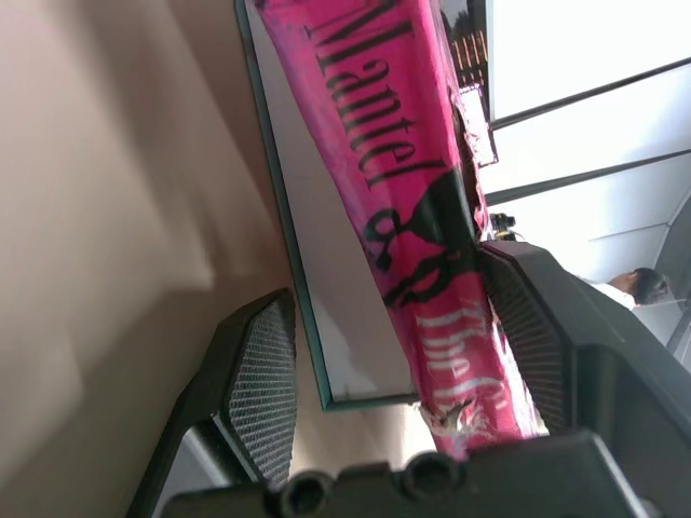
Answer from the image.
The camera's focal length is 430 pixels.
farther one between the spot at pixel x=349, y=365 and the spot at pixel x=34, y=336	The spot at pixel x=349, y=365.
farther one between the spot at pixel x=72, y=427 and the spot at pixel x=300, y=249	The spot at pixel x=300, y=249.
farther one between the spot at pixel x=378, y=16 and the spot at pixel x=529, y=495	The spot at pixel x=378, y=16.
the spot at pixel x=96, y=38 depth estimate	0.075 m.
